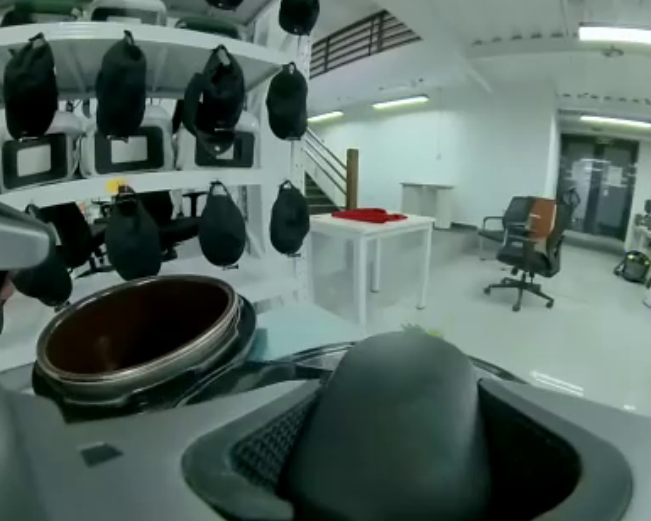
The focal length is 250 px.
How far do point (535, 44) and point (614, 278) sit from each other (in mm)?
3252

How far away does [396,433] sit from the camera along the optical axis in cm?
7.3

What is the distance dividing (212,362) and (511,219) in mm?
3789

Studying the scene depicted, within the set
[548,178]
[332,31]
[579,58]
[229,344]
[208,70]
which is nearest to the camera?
[229,344]

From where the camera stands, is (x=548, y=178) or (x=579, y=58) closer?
(x=579, y=58)

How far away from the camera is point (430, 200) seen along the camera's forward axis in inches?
159.27

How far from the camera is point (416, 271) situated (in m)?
2.847

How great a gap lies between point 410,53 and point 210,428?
444.8 centimetres

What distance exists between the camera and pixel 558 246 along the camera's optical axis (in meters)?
1.614

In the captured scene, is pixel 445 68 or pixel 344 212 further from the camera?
pixel 445 68

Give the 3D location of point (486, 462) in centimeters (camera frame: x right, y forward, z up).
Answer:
(5.2, 6.4, -7.4)

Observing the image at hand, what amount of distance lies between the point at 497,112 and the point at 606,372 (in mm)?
3967

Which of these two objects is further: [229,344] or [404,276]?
[404,276]

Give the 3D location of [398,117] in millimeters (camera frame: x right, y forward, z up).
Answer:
(1299, 4447, 2821)

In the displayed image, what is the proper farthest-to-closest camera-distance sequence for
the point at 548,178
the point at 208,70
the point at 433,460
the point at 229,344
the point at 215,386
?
the point at 548,178 > the point at 208,70 > the point at 229,344 > the point at 215,386 > the point at 433,460

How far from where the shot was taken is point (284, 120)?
0.828m

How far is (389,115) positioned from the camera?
458.0 centimetres

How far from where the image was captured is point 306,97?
31.34 inches

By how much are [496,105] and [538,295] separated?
320.8 centimetres

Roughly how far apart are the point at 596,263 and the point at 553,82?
3.010 metres

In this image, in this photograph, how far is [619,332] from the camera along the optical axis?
1168mm

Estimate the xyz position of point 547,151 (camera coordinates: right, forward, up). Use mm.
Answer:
(3176, 2658, 1678)

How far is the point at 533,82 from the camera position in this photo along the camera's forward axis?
253.8 cm
